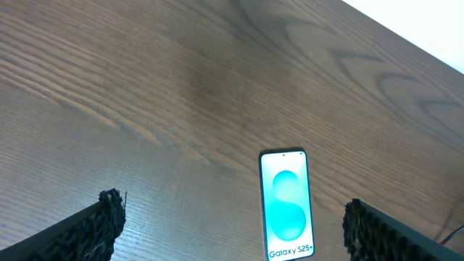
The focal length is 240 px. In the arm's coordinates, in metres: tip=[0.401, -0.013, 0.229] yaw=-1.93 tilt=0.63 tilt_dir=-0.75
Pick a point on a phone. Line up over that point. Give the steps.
Phone: at (284, 172)
Where the gripper would land: (186, 175)
Error right in the image ≈ 0.143 m
Error up in the image ≈ 0.003 m
Image right, in the arm's axes = (cos(yaw), sin(yaw)) = (cos(-1.93), sin(-1.93)) = (-0.352, -0.936)
Image up, in the arm's axes = (-sin(yaw), cos(yaw)) = (0.936, -0.352)
Move = error right · image right + error up · image up = 0.143 · (-0.352, -0.936) + 0.003 · (0.936, -0.352) = (-0.048, -0.135) m
Target = tip + move = (0.401, -0.013) + (-0.048, -0.135) = (0.353, -0.148) m
Distance to move = √((-0.048)² + (-0.135)²) = 0.143 m
Lined up to begin with (within 0.02 m)? 0.143 ≥ 0.02, so no
